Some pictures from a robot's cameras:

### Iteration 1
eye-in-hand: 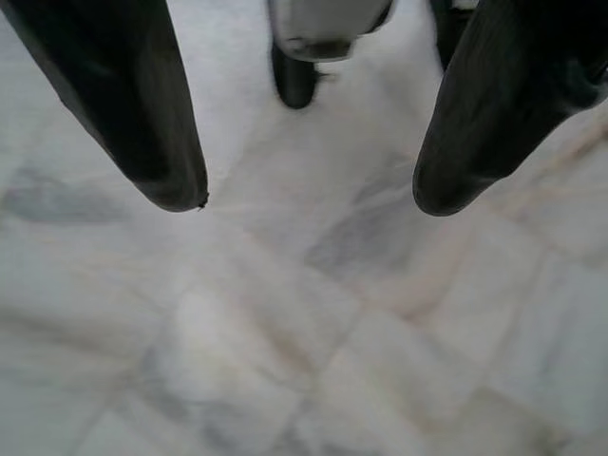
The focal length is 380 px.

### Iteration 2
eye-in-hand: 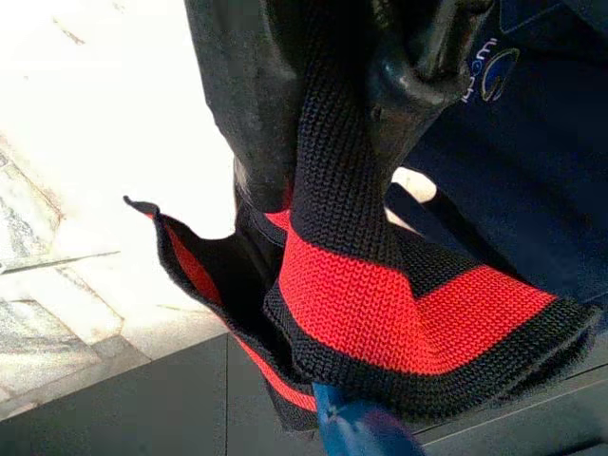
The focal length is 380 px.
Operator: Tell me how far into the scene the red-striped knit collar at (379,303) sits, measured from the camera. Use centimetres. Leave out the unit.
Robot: 5.9
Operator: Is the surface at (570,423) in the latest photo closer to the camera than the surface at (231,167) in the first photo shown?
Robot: yep
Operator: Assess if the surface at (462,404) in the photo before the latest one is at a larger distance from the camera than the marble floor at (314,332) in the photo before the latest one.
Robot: yep
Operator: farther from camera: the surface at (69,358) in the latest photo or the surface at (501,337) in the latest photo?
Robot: surface at (69,358) in the latest photo
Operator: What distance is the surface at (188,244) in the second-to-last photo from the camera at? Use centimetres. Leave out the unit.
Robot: 60.0
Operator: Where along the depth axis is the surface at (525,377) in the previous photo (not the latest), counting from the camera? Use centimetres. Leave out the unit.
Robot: 80.7
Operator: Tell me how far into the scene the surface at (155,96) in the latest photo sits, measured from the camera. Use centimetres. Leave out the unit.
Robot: 71.4
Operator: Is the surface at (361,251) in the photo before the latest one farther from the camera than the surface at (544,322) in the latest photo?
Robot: yep
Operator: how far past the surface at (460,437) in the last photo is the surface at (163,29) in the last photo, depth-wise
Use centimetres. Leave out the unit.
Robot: 22.1
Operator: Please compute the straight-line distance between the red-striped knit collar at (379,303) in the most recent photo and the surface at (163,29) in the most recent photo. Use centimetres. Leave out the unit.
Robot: 75.8
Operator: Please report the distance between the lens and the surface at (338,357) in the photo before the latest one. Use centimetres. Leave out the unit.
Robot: 64.8
